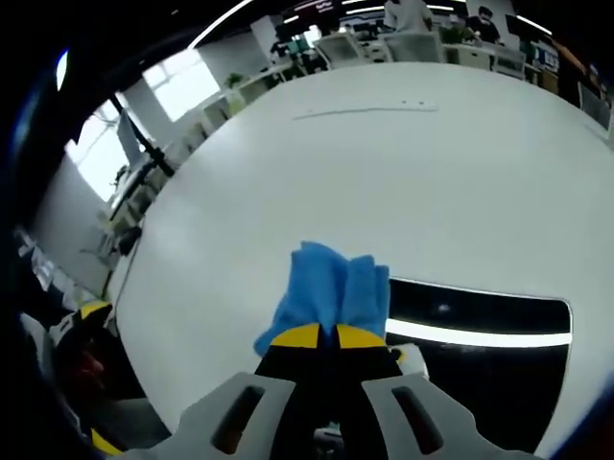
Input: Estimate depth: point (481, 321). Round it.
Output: ~0.09 meters
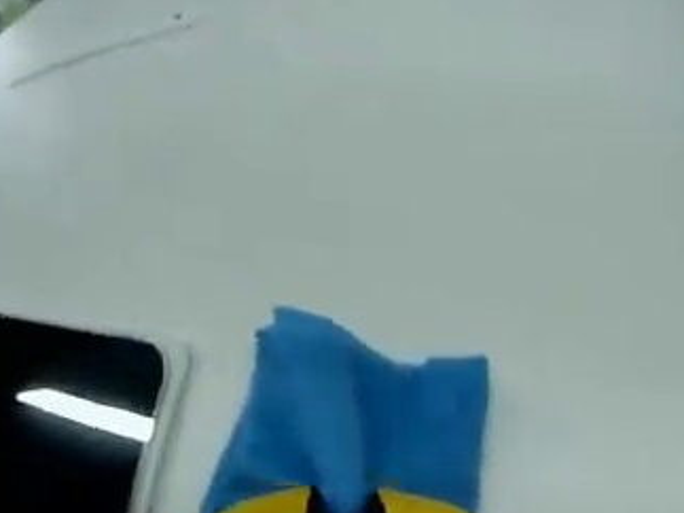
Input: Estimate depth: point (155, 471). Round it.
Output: ~0.14 meters
